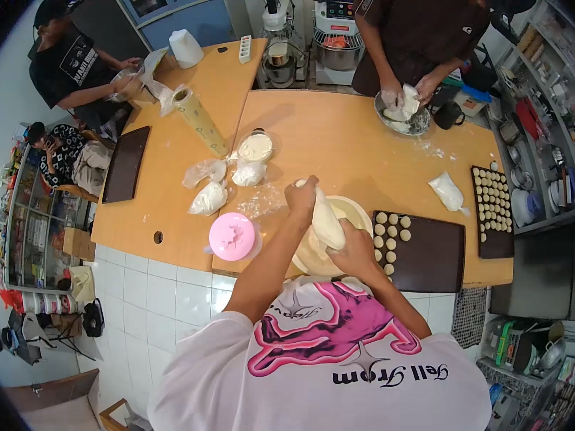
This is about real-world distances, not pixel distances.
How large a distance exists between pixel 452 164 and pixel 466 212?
0.201m

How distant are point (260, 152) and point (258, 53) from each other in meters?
0.623

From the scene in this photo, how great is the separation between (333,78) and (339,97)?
3.139 ft

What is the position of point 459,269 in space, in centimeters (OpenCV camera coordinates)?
(59.9, 18.9, 58.0)

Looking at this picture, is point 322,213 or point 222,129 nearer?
point 322,213

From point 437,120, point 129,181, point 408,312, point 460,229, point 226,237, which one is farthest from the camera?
point 129,181

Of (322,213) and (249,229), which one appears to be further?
(249,229)

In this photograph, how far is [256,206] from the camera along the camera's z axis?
698 mm

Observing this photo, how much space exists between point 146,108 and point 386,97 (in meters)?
1.140

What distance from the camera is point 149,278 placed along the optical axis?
55.47 inches

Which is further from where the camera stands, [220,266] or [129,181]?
[129,181]

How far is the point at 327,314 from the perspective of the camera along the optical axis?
32.8 centimetres

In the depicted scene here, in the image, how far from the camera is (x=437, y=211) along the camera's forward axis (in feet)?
2.002

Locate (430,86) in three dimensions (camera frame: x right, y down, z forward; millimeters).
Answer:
(479, -443, 536)

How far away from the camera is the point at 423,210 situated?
618mm

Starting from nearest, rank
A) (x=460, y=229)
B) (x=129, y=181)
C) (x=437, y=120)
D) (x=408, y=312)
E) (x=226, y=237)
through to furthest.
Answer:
(x=408, y=312), (x=226, y=237), (x=460, y=229), (x=437, y=120), (x=129, y=181)

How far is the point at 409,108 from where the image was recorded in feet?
2.026

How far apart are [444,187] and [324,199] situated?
1.611 ft

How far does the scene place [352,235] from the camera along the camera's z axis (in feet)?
1.252

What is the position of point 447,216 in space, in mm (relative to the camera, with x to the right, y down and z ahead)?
(536, 4, 601)

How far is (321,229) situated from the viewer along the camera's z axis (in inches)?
16.05

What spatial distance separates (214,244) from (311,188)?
273 mm

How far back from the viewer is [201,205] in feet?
2.174
